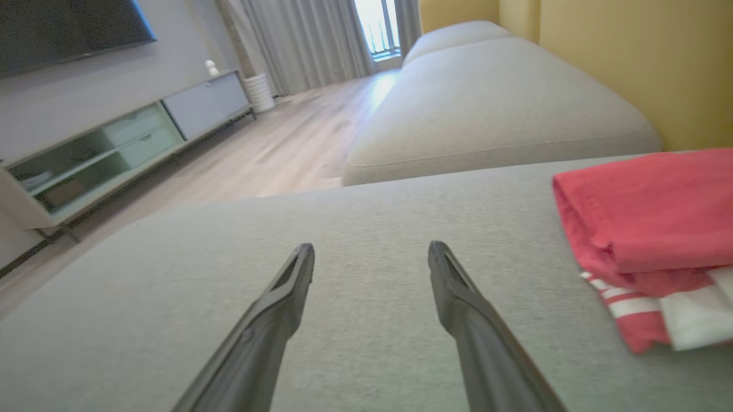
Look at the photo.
### whether the spot at pixel (x=282, y=226) is farther from the viewer than the spot at pixel (x=318, y=313)
True or false?
True

### whether the spot at pixel (x=125, y=107) is farther from the viewer than the spot at pixel (x=311, y=27)
True or false?
False

### whether the spot at pixel (x=241, y=262) is farther from the viewer than the spot at pixel (x=92, y=217)
True or false?
False

### I want to know how far the spot at pixel (x=241, y=262) is from the spot at pixel (x=282, y=226). (Unit: mm) Tell me briefly.
~65 millimeters

### What's the depth of the spot at pixel (x=57, y=396) in this frame in mm? Tell me briefly.
Looks like 223 millimeters.

### The spot at pixel (x=125, y=107) from the spot at pixel (x=92, y=217), distance in mm? Tell me briefly.
I'd say 875 millimeters.

